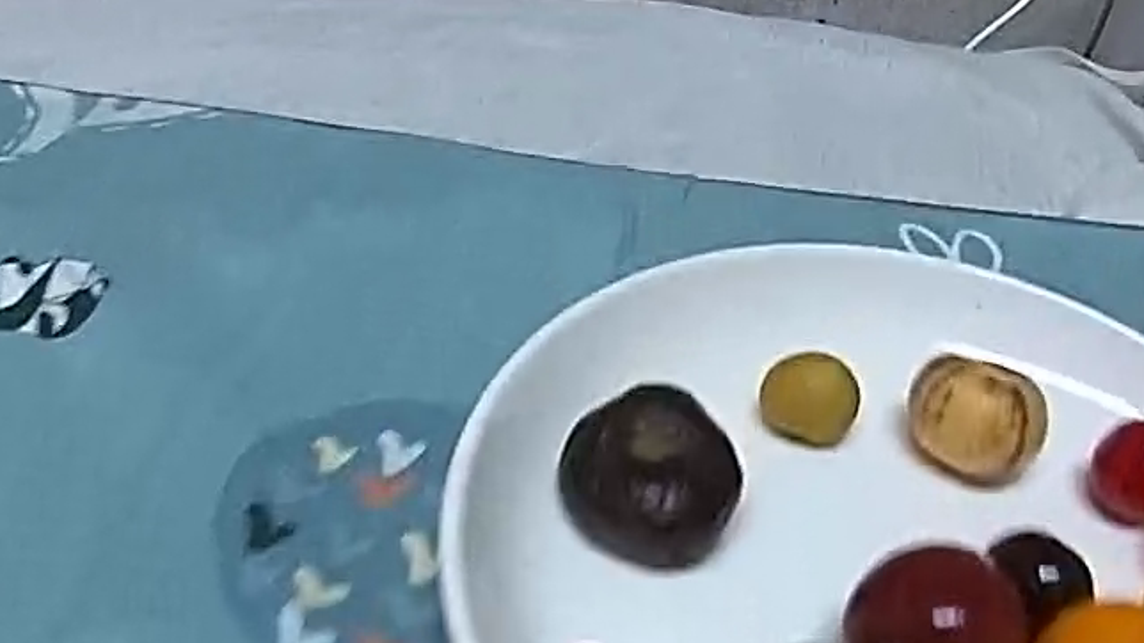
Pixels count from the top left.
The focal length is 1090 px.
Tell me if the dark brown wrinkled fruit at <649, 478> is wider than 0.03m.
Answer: Yes.
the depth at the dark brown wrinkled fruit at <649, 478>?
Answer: 25.9cm.
